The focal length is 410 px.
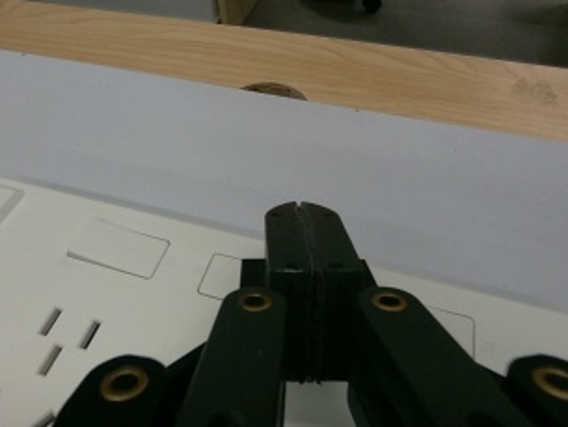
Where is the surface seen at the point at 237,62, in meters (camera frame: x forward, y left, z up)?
(0.270, 0.032, 0.102)

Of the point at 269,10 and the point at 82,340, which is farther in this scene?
the point at 269,10

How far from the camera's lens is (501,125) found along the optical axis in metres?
0.23

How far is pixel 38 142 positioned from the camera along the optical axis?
7.42 inches

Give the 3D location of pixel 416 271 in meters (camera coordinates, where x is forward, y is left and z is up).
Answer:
(0.148, -0.047, -0.021)

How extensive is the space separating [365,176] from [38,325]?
13.2 centimetres

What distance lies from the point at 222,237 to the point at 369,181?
0.08 m

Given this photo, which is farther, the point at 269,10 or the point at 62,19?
the point at 269,10

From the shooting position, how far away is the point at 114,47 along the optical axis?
0.28 metres

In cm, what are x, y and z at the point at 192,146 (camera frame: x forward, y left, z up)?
(18.7, 4.3, 3.1)

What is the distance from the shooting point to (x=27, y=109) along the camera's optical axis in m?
0.20

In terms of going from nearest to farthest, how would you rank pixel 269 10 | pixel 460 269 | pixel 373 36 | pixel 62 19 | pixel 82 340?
pixel 82 340
pixel 460 269
pixel 62 19
pixel 373 36
pixel 269 10

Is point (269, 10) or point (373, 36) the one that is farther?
point (269, 10)

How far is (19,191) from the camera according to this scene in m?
0.14

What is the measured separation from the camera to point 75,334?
0.11 metres

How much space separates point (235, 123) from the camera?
0.20 meters

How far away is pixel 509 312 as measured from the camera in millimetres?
111

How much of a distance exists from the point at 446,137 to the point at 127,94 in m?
0.16

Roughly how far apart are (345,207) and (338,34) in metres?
1.50

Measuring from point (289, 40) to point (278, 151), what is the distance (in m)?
0.14

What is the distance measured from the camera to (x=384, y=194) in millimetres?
169

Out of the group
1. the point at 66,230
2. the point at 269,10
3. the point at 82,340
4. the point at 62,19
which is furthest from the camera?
the point at 269,10

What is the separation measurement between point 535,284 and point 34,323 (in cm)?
16.0
